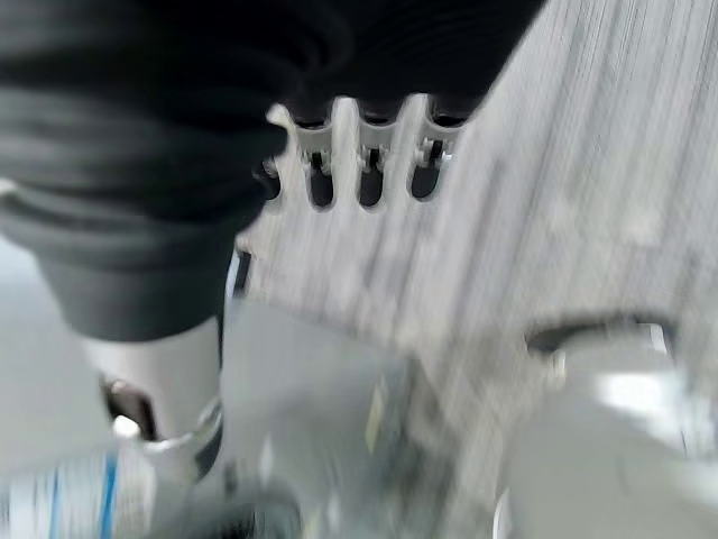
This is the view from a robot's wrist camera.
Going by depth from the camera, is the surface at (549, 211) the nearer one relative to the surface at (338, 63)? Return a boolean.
false

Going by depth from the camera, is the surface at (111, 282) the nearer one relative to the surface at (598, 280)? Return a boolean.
true

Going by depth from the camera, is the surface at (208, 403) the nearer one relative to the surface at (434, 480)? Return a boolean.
true

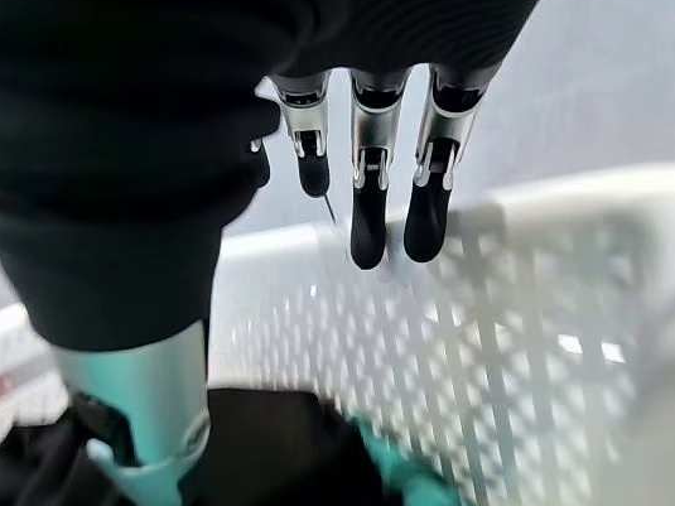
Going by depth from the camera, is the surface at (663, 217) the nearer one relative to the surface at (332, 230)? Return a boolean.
true

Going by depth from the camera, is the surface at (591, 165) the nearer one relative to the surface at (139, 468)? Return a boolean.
false

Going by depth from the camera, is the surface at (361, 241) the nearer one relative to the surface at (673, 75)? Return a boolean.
true

